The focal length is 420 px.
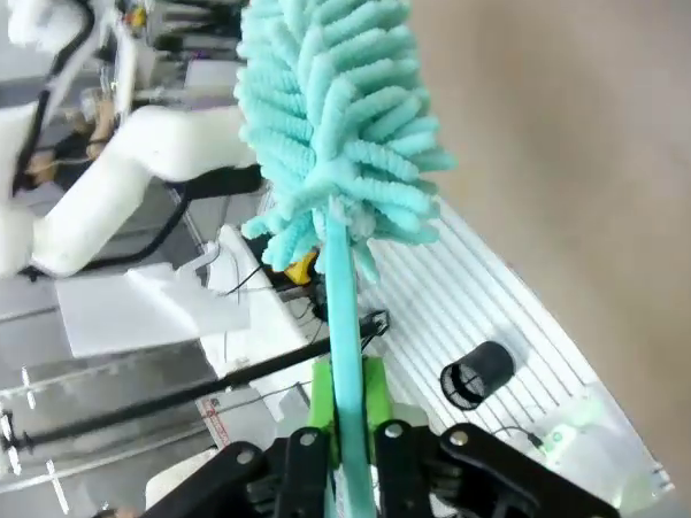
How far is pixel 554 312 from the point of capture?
1.468 ft

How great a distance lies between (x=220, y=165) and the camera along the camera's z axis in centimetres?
66.4

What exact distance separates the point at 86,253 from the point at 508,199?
2.145 feet

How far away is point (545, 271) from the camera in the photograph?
0.451m

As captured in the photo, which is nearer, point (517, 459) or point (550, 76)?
point (517, 459)

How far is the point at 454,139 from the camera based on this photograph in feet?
1.721

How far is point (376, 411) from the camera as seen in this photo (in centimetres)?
11.5

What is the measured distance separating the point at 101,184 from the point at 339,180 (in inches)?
24.46

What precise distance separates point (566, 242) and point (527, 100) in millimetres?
165

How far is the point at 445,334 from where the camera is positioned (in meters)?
0.652

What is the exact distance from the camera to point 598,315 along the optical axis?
39.8 cm

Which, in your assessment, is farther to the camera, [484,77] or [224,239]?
[224,239]

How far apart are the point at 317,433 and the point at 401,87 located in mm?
124

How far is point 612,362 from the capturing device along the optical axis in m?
0.389

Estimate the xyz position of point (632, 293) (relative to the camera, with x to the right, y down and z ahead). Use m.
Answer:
(0.296, 0.034, 0.360)

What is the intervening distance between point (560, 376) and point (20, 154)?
36.41 inches

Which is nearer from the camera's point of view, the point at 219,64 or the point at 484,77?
the point at 484,77

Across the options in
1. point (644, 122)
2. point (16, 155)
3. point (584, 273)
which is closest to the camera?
point (644, 122)

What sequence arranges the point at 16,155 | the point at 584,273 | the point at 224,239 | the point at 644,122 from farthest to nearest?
the point at 224,239
the point at 16,155
the point at 584,273
the point at 644,122

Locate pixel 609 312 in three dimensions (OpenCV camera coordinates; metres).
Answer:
(0.284, 0.056, 0.386)

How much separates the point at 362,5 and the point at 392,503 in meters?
0.170

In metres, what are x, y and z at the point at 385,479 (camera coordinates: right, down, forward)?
(0.009, 0.050, 0.086)

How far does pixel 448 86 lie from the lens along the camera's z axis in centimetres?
51.4
